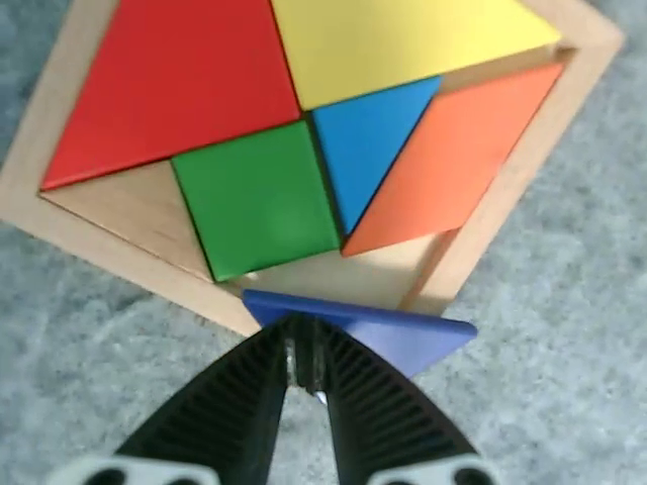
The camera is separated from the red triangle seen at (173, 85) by 4.3in.
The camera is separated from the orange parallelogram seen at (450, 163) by 4.8in.
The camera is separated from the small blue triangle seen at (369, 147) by 4.7in.
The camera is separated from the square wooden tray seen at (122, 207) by 4.6in.
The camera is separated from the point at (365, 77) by 4.5in.
